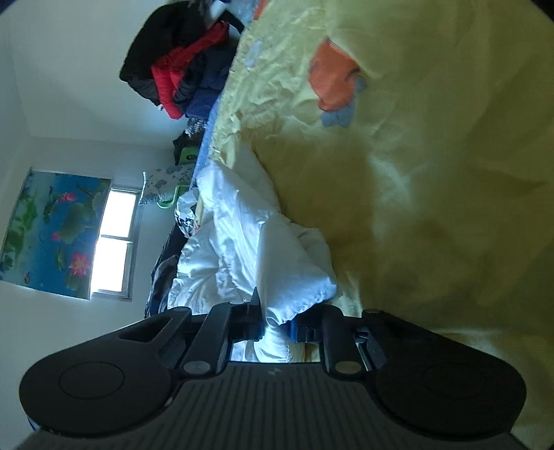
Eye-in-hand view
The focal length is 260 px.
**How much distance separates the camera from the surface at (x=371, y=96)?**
11 cm.

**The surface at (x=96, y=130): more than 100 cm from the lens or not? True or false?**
True.

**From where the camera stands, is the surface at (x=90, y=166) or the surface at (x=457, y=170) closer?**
The surface at (x=457, y=170).

